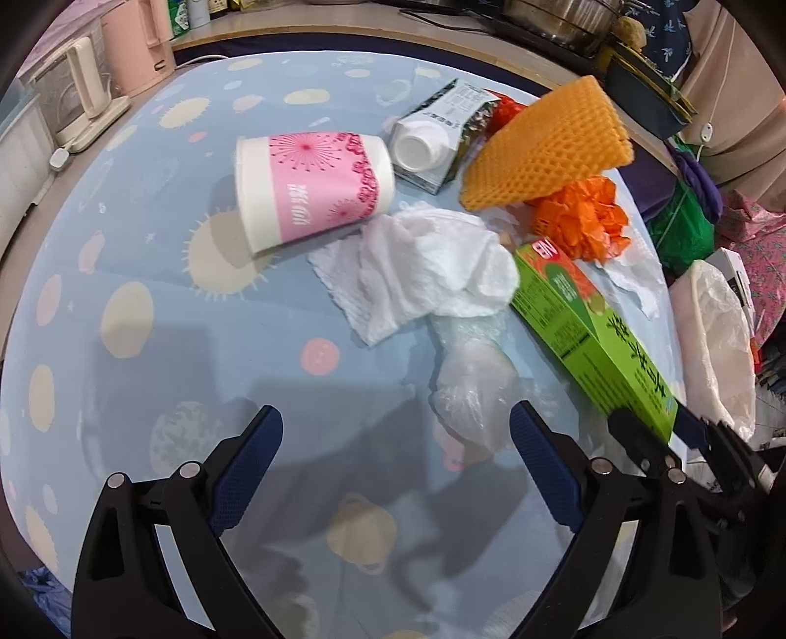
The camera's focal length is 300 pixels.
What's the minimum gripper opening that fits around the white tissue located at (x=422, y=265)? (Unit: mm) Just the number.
53
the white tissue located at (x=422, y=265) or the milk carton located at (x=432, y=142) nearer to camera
white tissue
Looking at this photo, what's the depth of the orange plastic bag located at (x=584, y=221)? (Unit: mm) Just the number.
153
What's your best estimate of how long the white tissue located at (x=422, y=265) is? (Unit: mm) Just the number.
96
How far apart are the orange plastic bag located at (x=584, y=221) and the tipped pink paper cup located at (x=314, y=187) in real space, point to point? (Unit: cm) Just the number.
15.9
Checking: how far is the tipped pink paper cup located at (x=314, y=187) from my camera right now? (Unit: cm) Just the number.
13.7
